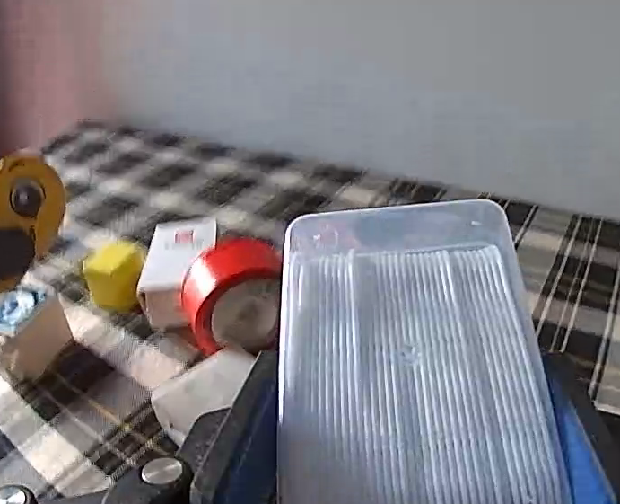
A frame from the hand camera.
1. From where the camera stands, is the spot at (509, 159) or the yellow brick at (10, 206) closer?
the yellow brick at (10, 206)
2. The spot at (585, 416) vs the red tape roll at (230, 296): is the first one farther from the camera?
nope
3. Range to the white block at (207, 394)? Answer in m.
0.221 m
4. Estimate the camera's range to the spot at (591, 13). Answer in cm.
30.9 cm
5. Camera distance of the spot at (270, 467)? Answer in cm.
9.2 cm
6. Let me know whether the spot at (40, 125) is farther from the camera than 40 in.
nope
